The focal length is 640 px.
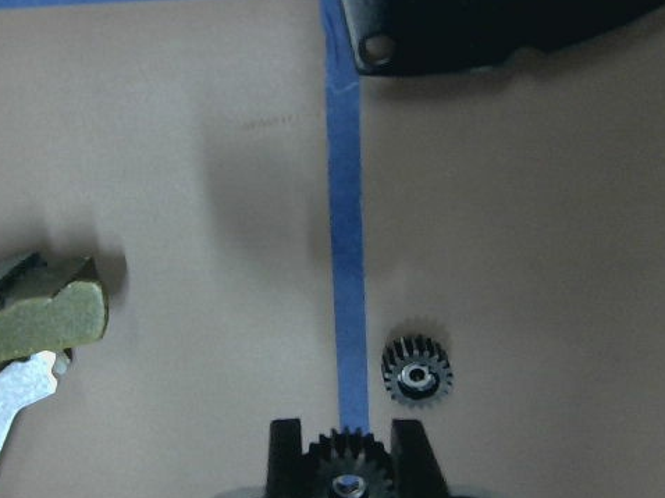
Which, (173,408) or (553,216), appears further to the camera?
(173,408)

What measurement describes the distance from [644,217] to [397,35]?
0.306 feet

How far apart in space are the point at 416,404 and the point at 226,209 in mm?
88

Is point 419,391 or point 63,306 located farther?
point 419,391

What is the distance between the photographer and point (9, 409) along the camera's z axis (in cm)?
19.9

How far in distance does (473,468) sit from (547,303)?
0.213ft

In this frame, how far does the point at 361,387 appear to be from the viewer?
21.6 centimetres

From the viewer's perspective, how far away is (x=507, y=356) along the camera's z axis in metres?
0.213

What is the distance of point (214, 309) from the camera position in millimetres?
206

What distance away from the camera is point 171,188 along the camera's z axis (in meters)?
0.192

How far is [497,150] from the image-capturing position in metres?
0.189

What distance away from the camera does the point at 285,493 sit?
12.5cm

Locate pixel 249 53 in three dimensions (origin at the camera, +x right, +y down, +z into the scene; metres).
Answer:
(-0.023, -0.055, 0.179)

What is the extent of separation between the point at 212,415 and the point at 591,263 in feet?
0.435

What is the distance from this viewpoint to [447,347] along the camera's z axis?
212 mm

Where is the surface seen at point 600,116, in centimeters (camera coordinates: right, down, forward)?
(7.6, -3.8, 18.6)

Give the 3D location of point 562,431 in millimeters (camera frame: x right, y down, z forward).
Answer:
(77, 61, 222)

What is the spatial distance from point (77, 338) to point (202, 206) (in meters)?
0.053

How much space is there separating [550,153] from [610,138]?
0.056ft

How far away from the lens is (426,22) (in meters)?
0.168
